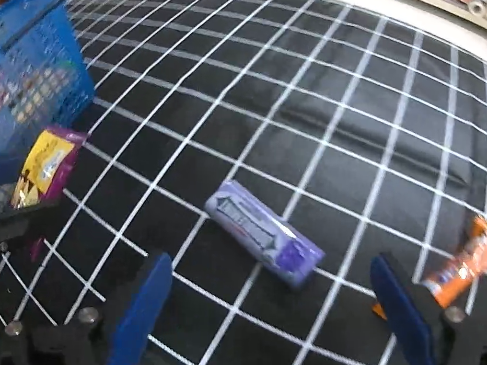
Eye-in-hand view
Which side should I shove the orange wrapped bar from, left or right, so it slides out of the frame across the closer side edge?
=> left
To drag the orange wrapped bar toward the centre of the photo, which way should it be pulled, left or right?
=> left
